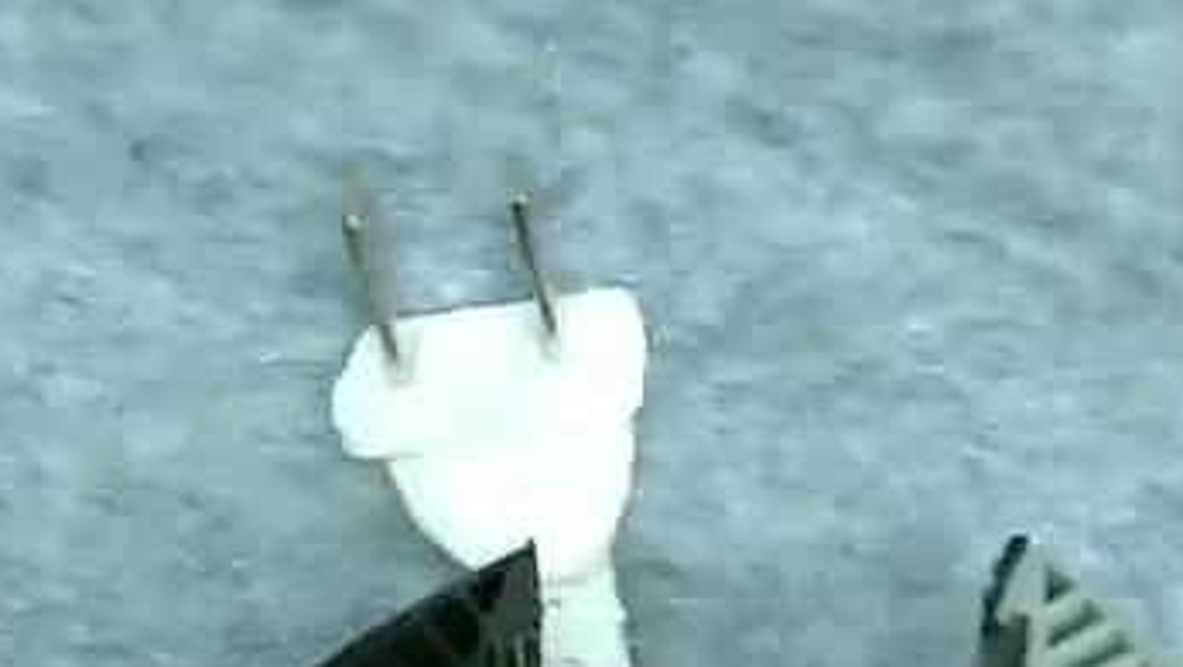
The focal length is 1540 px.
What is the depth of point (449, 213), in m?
0.128
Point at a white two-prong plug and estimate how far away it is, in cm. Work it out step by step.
Pixel: (497, 412)
Opposite edges: (348, 449), (634, 462)
Span in pixels = √((634 − 348)² + (462 − 449)²) = 286 px
True span ≈ 2.5 cm
Depth = focal length × true span / span in pixels = 1540 × 2.5 / 286 = 13.5 cm
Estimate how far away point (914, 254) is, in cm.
12.8
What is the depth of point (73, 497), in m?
0.142
